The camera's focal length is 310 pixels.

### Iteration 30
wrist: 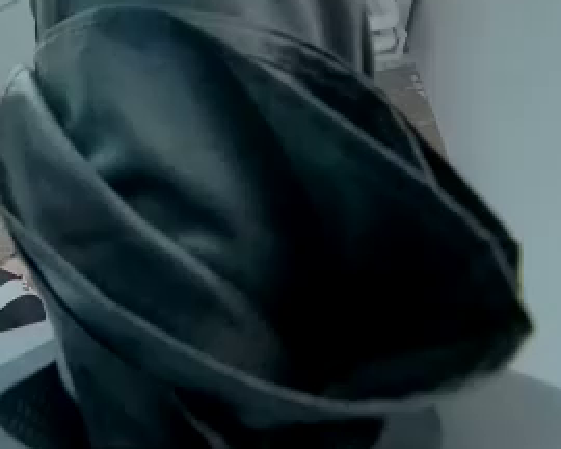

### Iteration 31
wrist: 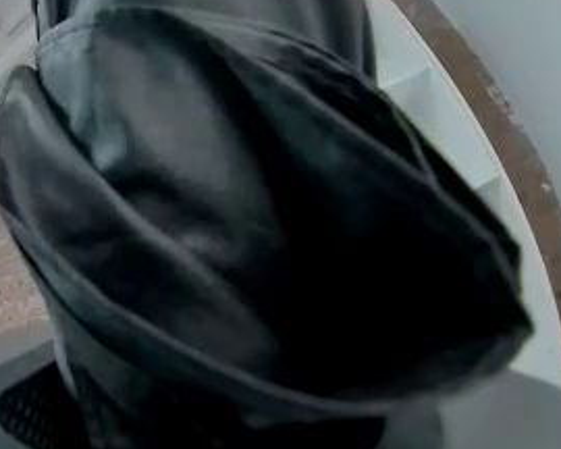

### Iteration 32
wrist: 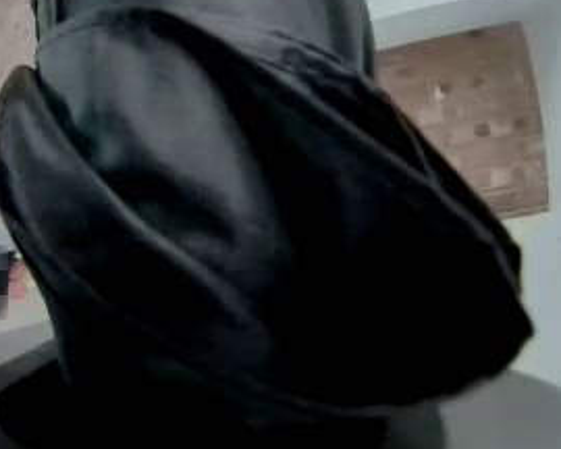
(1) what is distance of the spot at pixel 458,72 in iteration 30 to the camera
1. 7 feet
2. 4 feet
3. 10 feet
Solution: 2
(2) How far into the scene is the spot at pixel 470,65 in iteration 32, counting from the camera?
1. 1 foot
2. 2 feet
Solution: 2
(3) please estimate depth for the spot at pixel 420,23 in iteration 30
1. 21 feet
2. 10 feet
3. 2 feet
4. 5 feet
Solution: 4
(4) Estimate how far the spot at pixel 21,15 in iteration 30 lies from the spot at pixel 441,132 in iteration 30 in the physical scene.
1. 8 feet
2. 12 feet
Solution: 1
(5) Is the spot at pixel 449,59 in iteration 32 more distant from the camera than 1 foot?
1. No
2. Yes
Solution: 2
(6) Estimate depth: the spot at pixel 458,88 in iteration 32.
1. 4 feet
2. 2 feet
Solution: 2
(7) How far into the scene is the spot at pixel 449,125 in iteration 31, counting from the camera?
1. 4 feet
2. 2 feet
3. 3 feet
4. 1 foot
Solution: 3
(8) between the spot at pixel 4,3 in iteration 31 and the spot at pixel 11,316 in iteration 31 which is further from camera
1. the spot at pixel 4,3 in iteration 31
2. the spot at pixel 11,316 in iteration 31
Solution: 2
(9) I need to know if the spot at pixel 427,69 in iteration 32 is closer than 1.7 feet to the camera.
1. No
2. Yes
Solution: 1
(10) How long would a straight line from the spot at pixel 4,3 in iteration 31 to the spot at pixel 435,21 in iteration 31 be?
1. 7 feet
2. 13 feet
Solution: 1
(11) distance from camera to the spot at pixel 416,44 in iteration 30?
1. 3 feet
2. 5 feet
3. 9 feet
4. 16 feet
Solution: 2
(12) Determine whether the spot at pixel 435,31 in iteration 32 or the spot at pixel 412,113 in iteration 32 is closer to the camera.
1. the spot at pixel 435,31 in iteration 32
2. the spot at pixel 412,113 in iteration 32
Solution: 1
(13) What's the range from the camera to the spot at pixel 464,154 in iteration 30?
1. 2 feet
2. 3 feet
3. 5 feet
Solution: 3
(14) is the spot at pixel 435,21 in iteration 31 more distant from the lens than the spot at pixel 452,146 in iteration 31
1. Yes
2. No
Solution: 1
